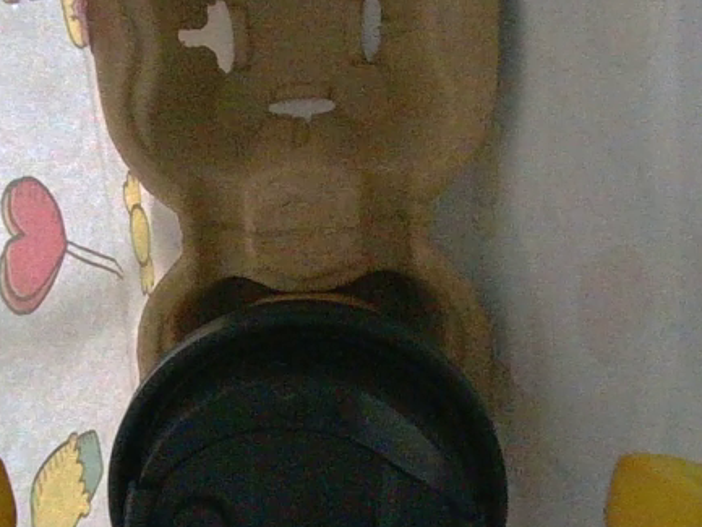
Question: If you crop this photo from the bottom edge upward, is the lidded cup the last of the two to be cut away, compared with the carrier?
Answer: no

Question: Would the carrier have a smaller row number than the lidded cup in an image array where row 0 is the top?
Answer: yes

